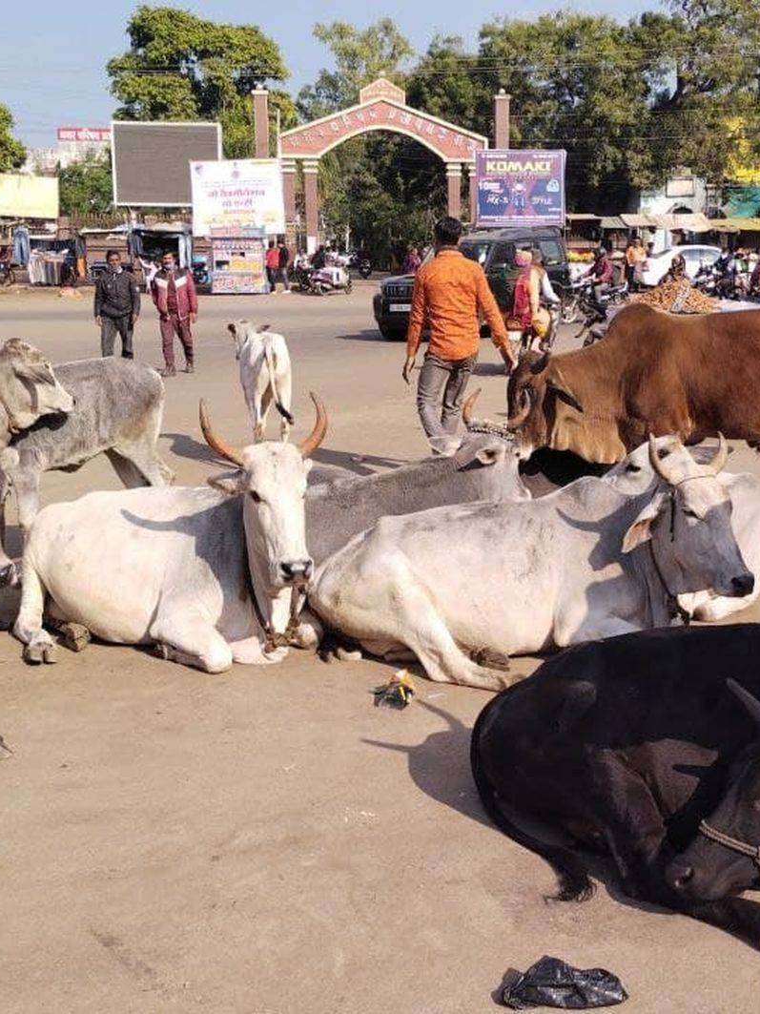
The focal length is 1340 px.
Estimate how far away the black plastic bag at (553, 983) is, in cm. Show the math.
Edges: (495, 993), (629, 995)
Actual span: about 32.7 cm
Apparent span = sqrt((629 - 495)^2 + (995 - 993)^2) = 134 px
Distance = focal length * actual span / apparent span = 1340 * 32.7 / 134 = 327.0 cm
